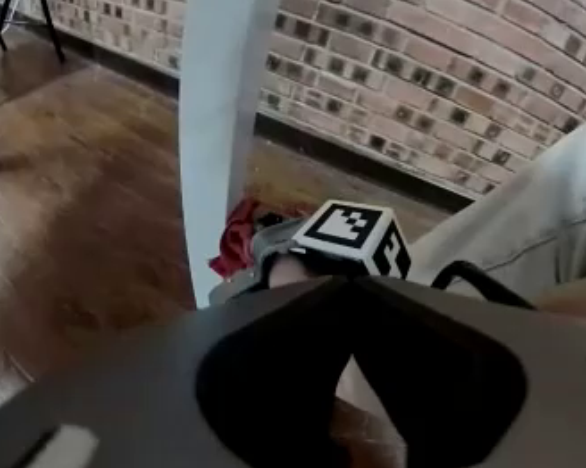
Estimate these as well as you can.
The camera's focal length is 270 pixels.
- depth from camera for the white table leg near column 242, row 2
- 124mm
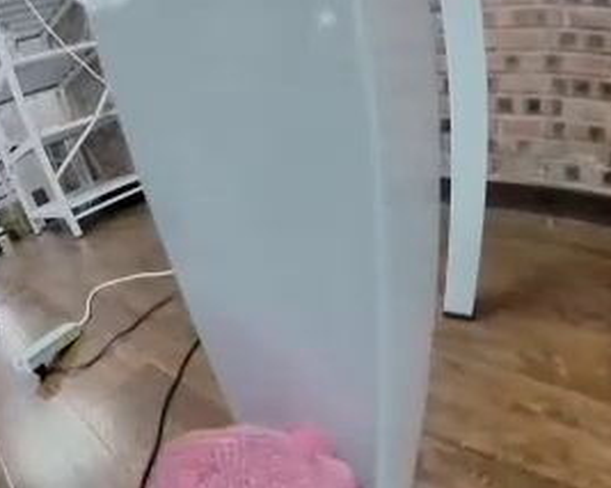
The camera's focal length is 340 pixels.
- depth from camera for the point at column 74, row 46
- 1689mm
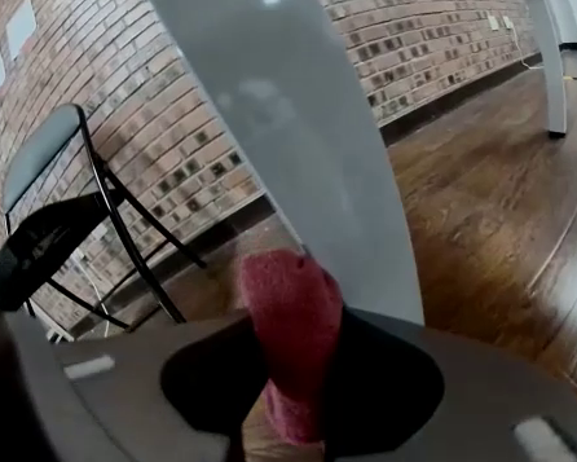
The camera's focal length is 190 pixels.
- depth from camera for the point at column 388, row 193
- 84mm
